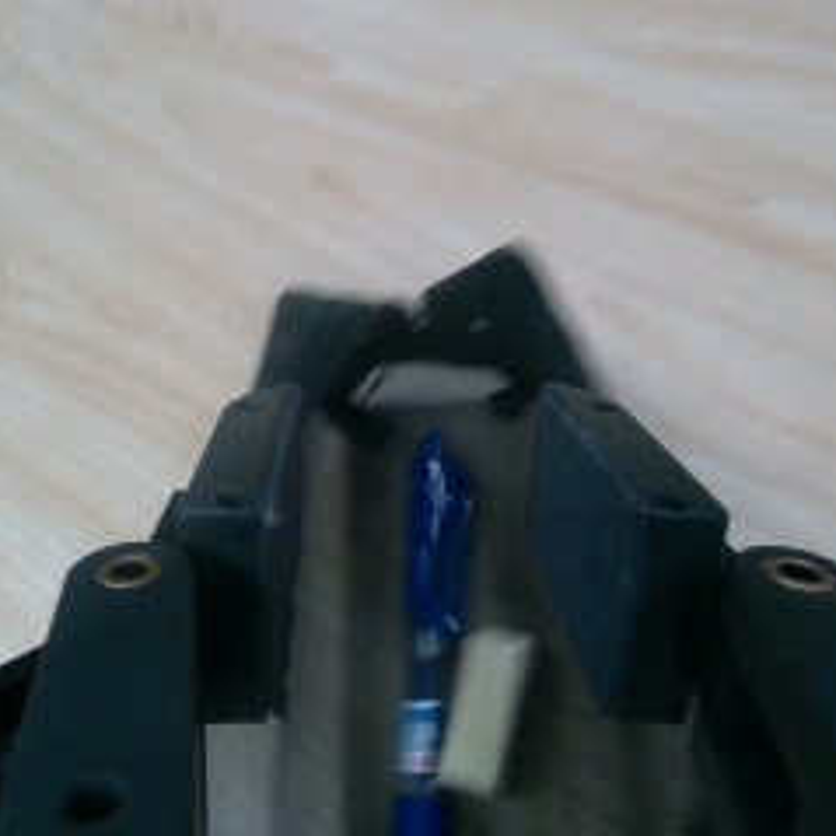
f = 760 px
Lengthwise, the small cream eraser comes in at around 3.8 cm.
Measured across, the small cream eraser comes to 1.5 cm.
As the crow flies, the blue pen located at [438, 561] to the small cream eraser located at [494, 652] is 2.7 cm.
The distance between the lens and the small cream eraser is 18.8 cm.
